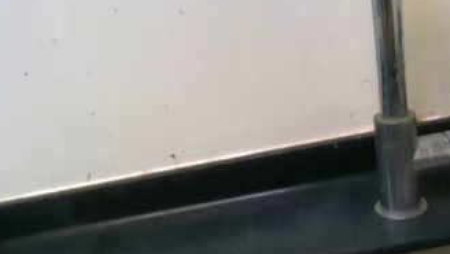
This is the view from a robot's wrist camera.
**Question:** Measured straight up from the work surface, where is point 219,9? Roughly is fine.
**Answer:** It's 198 mm up.

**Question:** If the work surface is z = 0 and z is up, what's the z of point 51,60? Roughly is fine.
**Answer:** Its height is 182 mm.

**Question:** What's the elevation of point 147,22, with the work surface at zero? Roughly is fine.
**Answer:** It's 199 mm up.

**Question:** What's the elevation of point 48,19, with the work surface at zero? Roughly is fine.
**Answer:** It's 221 mm up.

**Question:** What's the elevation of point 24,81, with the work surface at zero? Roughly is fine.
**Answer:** It's 168 mm up.

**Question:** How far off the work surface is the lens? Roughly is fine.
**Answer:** The camera is at 245 mm.

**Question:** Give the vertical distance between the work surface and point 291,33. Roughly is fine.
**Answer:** It's 162 mm up.

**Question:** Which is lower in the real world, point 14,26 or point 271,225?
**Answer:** It's point 271,225.

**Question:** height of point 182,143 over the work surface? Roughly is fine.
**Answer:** It's 71 mm up.

